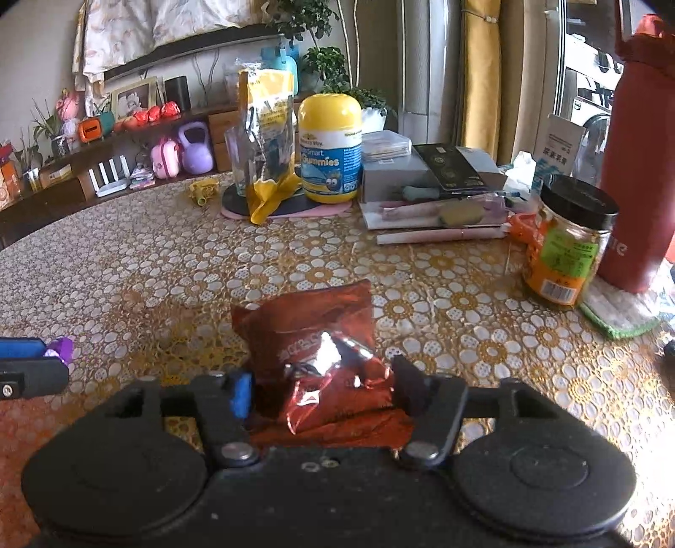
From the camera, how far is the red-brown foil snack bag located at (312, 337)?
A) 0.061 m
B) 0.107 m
B
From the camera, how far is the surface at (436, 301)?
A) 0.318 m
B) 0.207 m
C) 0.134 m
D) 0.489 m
B
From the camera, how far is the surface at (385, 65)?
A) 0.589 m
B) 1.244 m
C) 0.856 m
B
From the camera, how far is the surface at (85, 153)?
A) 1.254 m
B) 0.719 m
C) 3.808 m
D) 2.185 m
A
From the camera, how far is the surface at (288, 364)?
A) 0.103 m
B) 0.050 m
A
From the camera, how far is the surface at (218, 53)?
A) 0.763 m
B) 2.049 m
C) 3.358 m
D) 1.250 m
D
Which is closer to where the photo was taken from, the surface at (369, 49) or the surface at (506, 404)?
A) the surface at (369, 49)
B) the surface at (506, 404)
B
